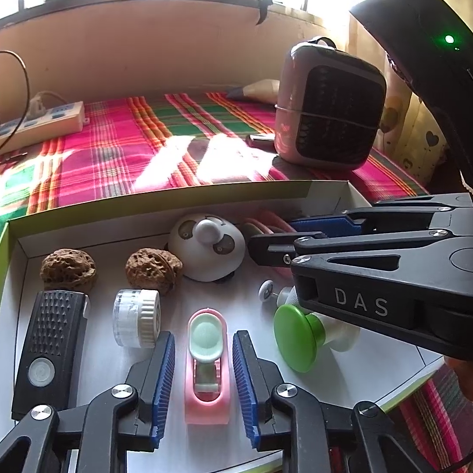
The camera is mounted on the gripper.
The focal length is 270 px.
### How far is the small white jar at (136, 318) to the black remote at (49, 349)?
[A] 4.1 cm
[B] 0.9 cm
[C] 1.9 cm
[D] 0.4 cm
[A]

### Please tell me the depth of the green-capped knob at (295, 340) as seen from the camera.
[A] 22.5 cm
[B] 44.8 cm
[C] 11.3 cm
[C]

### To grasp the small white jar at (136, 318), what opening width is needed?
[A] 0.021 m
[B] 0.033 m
[A]

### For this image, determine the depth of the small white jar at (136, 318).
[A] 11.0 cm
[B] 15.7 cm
[A]

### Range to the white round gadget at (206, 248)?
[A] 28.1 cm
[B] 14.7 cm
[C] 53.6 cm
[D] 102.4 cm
[B]

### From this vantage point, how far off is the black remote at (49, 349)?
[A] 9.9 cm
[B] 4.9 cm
[A]

